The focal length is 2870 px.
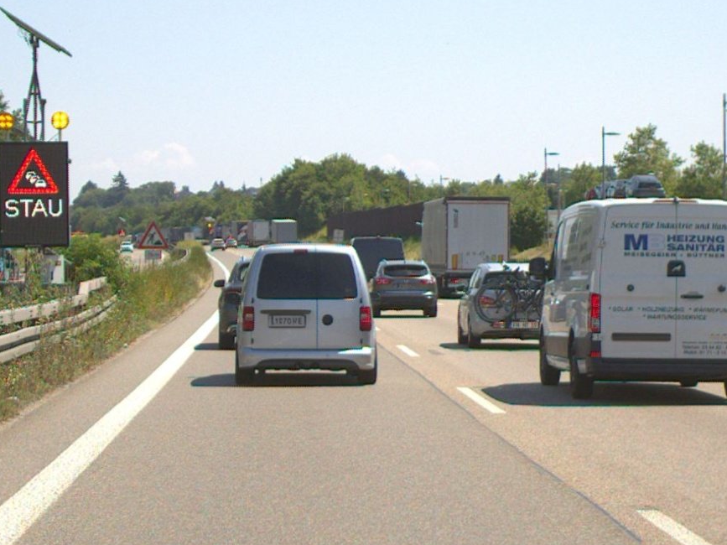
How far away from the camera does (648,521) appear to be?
17.1 metres

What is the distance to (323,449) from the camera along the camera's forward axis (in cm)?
2321

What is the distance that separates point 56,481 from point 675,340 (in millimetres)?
12715

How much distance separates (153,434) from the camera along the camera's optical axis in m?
24.6

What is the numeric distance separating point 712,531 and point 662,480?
3560 mm

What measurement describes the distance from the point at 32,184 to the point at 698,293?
27267 mm

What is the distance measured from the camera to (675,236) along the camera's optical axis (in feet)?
102

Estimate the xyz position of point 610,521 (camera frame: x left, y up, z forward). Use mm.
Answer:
(-1454, -1456, 16969)

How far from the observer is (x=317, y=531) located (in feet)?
53.4

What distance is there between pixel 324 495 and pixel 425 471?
7.12 ft

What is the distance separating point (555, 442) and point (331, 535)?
8590 mm

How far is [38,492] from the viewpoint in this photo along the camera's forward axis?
18.7 meters

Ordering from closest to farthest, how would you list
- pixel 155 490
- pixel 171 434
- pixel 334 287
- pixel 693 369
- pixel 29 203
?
pixel 155 490 → pixel 171 434 → pixel 693 369 → pixel 334 287 → pixel 29 203

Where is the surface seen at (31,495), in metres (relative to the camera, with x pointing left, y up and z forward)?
(2.16, -1.44, 18.66)

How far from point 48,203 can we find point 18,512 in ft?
129

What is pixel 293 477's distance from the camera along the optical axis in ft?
66.4

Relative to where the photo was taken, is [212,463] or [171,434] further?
[171,434]

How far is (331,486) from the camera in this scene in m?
19.5

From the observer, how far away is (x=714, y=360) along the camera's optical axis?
30.9 meters

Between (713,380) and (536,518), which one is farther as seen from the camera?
(713,380)

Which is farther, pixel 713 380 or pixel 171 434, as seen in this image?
pixel 713 380

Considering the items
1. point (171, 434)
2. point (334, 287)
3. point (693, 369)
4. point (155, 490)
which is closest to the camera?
point (155, 490)

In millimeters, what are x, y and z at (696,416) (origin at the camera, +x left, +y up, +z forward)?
(-3315, -1422, 28671)
